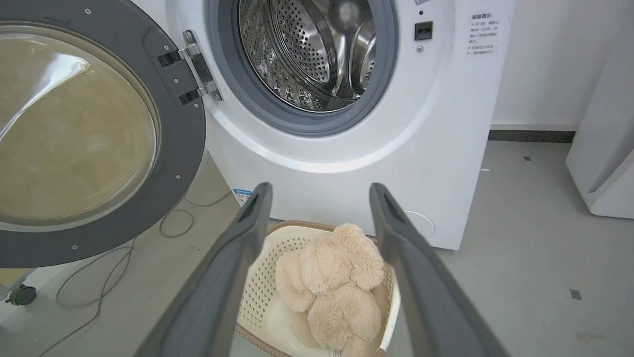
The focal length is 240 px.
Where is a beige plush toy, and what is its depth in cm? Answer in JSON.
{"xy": [329, 273], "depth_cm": 44.0}
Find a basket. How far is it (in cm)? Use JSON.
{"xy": [263, 325], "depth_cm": 51.7}
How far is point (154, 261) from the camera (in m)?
0.765
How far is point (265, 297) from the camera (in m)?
0.545
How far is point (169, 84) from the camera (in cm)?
44.5
